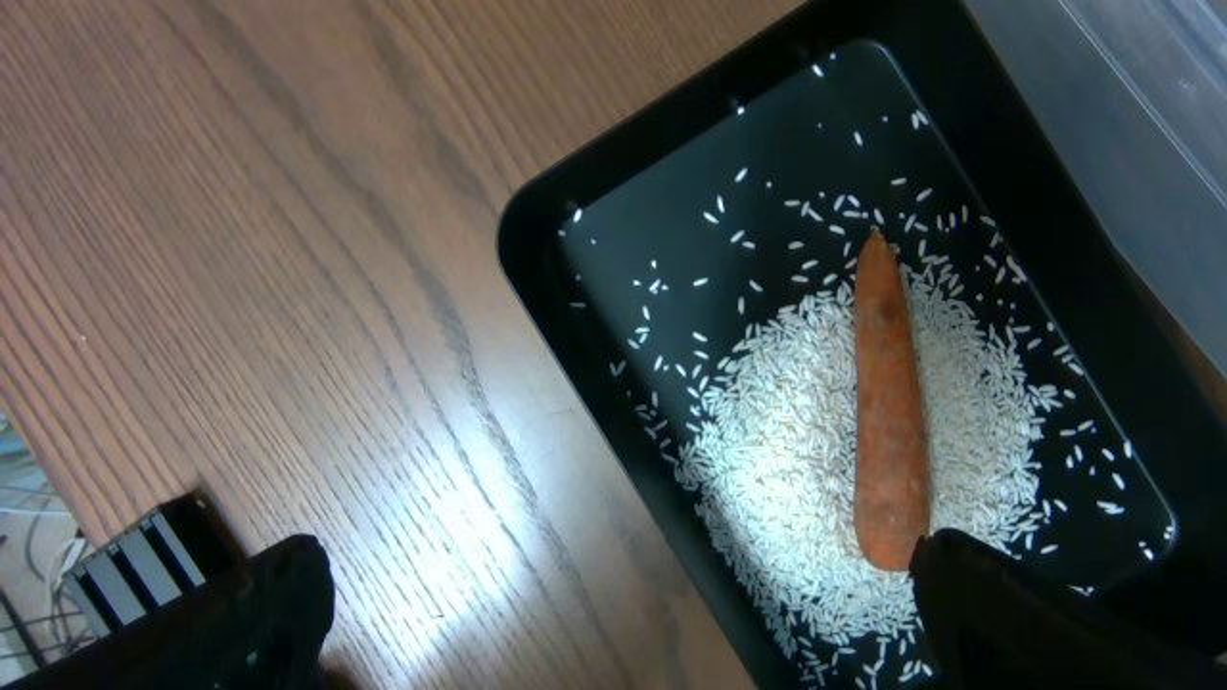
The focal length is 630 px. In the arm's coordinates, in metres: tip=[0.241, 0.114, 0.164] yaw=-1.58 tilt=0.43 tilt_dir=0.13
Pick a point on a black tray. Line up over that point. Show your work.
Black tray: pixel (913, 60)
Spot straight below the gripper: (642, 413)
Gap right in the picture ≈ 0.105 m
Gap up in the picture ≈ 0.142 m
Picture right, in the arm's axes = (cos(yaw), sin(yaw)) = (cos(-1.58), sin(-1.58)) = (-0.009, -1.000)
Picture up, in the arm's axes = (-sin(yaw), cos(yaw)) = (1.000, -0.009)
Move = gap right × picture right + gap up × picture up = 0.105 × (-0.009, -1.000) + 0.142 × (1.000, -0.009) = (0.141, -0.106) m
Target = tip + move = (0.241, 0.114) + (0.141, -0.106) = (0.382, 0.008) m
Distance to move = √(0.141² + (-0.106)²) = 0.176 m
Lined up before the move (within 0.02 m)? 0.176 ≥ 0.02, so no
